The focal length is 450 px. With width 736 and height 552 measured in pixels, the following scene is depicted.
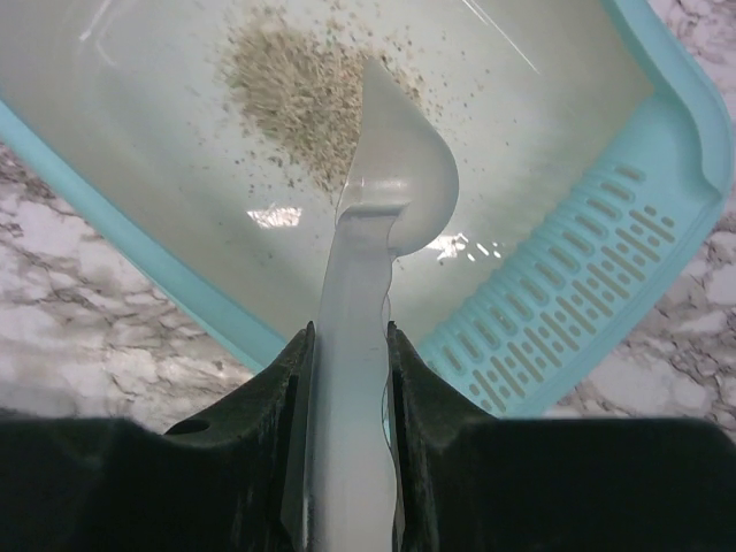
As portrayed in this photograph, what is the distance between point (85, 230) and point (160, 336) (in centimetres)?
10.7

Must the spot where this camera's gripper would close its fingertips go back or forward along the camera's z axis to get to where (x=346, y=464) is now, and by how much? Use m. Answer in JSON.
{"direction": "back", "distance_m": 0.047}

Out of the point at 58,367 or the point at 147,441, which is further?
the point at 58,367

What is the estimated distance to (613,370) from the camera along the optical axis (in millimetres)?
388

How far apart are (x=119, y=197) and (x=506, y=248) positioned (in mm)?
324

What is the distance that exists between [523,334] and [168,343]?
0.939 ft

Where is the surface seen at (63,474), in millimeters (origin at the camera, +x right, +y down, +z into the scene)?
(-22, 14, 32)

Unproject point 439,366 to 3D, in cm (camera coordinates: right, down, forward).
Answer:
(4.3, 5.5, 28.4)

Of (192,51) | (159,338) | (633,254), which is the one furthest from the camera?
(159,338)

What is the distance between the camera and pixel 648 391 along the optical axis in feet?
1.281

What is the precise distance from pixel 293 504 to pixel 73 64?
0.409 metres

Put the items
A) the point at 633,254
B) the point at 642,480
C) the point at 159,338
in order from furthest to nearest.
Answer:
1. the point at 159,338
2. the point at 633,254
3. the point at 642,480

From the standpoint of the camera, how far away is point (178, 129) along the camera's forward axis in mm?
362

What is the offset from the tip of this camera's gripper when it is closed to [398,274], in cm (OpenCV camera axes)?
(2.9, -2.3, 22.6)

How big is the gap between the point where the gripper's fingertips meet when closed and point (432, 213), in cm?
5.3

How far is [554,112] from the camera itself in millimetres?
360

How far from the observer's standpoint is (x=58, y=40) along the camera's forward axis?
357 millimetres

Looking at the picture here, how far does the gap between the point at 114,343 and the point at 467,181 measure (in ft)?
1.071

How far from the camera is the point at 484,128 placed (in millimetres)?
365

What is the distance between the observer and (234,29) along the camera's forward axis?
35.5cm

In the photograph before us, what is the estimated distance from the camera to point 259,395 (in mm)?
91

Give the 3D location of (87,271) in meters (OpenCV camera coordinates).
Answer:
(-0.237, -0.005, 0.375)

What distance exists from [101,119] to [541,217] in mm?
368

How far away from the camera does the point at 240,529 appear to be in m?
0.064

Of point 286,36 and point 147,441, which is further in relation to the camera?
point 286,36

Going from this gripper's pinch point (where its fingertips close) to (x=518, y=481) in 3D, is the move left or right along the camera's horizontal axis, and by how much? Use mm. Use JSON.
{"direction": "right", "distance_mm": 16}

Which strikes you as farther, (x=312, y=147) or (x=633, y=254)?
(x=312, y=147)
